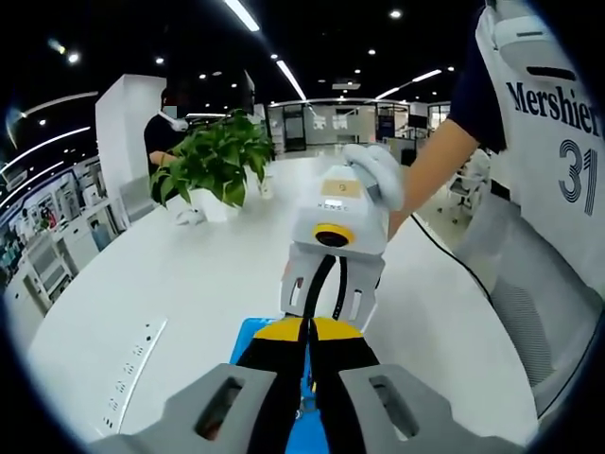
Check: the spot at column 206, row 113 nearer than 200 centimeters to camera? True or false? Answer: False
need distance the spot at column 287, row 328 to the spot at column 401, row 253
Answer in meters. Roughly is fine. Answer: About 0.37 meters
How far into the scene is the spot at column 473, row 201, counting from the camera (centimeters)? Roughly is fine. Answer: About 183 centimeters
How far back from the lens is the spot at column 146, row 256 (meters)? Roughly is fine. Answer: About 0.45 meters
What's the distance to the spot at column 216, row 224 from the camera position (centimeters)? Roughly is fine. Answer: About 60 centimeters
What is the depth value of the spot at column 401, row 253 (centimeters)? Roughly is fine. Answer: About 40 centimeters
